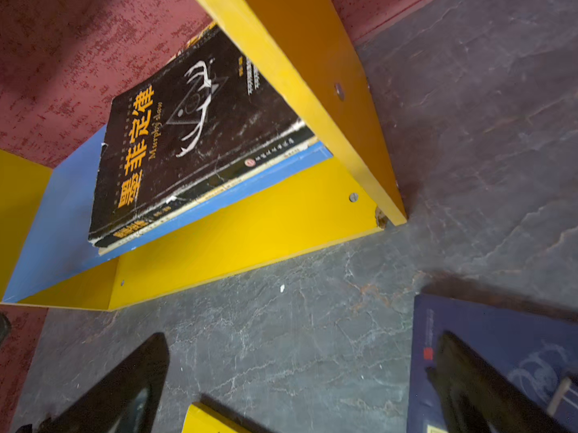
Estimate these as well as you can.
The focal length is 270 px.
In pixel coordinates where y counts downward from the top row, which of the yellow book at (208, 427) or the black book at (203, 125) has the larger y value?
the yellow book
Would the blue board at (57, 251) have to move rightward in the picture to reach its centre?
yes
